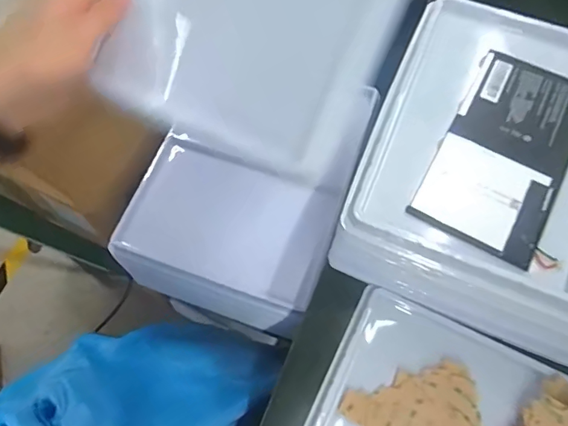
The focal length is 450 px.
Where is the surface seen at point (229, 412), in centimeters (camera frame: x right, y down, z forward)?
(-5.7, 20.7, 46.9)

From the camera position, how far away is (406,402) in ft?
1.264

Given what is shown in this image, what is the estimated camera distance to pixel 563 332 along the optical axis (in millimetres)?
346

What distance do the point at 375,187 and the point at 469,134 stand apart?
0.090 metres

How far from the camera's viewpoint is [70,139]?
49.1 cm

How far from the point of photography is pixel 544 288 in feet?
1.044

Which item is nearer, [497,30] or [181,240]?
[497,30]

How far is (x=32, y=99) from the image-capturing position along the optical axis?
1.078ft

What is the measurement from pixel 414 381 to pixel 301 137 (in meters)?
0.302

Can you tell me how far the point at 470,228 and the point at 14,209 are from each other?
63.1 centimetres

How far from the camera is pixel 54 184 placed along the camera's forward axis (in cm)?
50.0

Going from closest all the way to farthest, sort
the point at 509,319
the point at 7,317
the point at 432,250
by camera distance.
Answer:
the point at 432,250, the point at 509,319, the point at 7,317

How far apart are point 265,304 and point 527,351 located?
0.254 meters

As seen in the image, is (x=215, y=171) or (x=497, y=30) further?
(x=215, y=171)

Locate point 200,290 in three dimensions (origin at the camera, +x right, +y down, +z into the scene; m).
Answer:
(-0.100, 0.092, 0.535)

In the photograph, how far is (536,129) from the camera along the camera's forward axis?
0.370 meters

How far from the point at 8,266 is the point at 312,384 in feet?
3.376

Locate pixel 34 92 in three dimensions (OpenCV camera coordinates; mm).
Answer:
(-184, -88, 327)

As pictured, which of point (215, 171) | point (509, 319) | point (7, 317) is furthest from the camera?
point (7, 317)

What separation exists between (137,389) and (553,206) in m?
0.422

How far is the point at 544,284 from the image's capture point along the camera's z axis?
1.050 feet

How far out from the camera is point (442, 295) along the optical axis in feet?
1.262

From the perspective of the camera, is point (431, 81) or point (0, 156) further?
point (431, 81)
